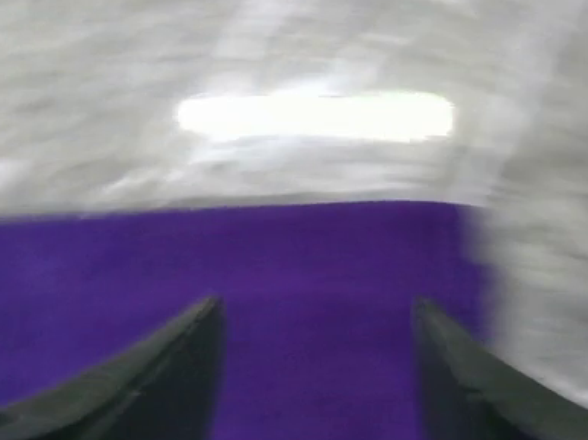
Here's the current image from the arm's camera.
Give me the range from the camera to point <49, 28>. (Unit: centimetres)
29.2 centimetres.
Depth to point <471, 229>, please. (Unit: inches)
I'd estimate 8.4 inches.
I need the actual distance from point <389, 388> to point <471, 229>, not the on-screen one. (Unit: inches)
approx 2.7 inches
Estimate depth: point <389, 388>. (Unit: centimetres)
About 22.5 centimetres from the camera.
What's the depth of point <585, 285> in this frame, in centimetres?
It's roughly 19.9 centimetres from the lens.
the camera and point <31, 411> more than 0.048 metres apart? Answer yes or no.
Yes.
